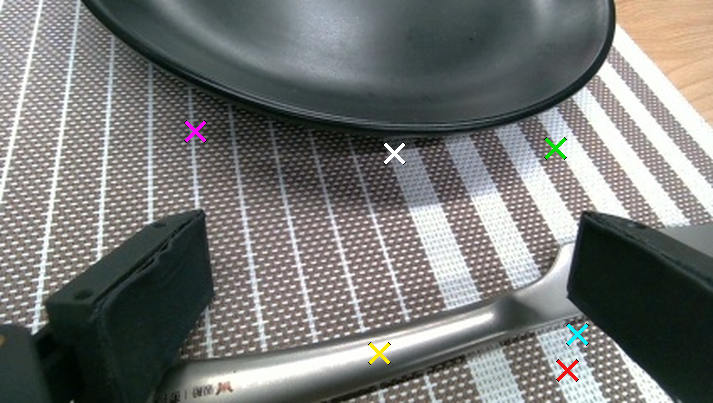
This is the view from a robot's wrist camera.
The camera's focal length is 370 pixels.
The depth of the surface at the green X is 0.140m.
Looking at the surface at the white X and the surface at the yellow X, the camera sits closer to the surface at the yellow X.
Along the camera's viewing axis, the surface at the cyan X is 0.104m out.
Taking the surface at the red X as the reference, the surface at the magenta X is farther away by 0.021m.
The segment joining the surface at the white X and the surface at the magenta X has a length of 0.067m.
